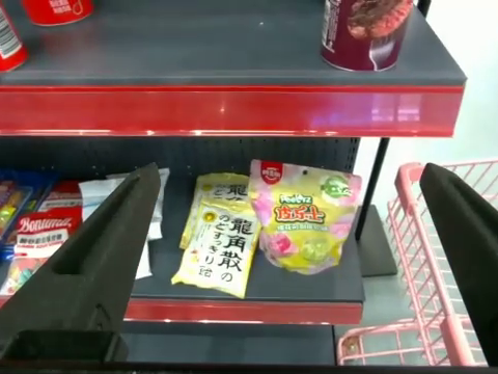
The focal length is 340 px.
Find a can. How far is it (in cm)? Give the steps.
Pixel: (363, 22)
Edges: (322, 35), (404, 35)
Apparent size = 404 - 322 = 82 px
Real size ≈ 6.3 cm
Depth = focal length × real size / apparent size = 340 × 6.3 / 82 = 26.1 cm
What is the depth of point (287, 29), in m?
0.351
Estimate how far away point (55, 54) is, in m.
0.310
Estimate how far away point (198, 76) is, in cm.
27.9
